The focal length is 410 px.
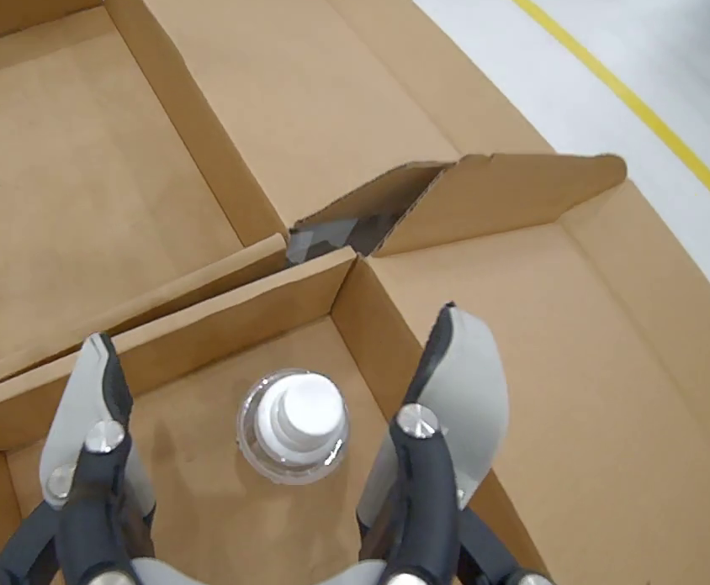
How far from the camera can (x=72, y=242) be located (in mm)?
234

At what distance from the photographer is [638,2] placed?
1759 mm

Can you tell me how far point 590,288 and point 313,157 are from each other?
0.21 meters

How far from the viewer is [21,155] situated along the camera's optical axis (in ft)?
0.82

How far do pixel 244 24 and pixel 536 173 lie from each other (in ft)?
0.71

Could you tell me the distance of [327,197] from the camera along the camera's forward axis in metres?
0.22

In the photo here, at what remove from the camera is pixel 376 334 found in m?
0.21

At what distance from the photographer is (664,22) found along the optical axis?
172.6 cm

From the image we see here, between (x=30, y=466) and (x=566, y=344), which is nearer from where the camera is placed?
(x=30, y=466)

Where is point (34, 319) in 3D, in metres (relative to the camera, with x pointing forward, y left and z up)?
(0.210, 0.193, -0.015)

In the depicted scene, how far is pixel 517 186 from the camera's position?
0.24 m

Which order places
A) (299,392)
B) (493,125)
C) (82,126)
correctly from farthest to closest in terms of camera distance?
1. (493,125)
2. (82,126)
3. (299,392)

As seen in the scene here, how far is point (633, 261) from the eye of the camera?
1.046ft

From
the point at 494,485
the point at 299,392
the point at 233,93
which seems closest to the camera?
the point at 299,392

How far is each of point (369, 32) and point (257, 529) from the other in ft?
1.35

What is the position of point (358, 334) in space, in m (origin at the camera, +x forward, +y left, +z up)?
(0.230, -0.001, -0.023)

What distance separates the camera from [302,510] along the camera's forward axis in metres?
0.20

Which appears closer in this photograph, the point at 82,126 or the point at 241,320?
the point at 241,320

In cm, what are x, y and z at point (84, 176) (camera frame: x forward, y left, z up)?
(25.4, 18.6, 8.2)

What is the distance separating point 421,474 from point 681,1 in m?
2.54

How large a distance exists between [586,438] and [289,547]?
0.16 metres

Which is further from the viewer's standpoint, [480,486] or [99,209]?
[99,209]

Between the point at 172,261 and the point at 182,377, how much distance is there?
7.7 centimetres
